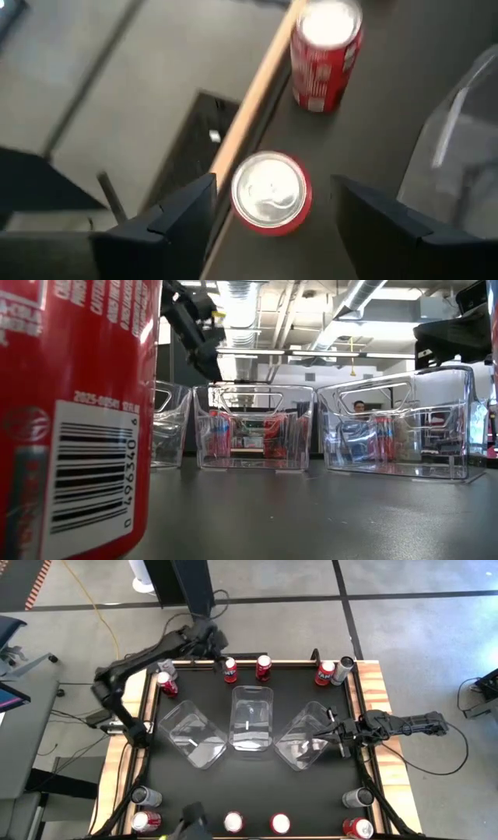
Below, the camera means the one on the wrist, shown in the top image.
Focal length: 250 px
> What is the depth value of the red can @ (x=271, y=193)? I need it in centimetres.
That's 19.5 cm.
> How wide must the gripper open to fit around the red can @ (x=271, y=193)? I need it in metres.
Something like 0.066 m.
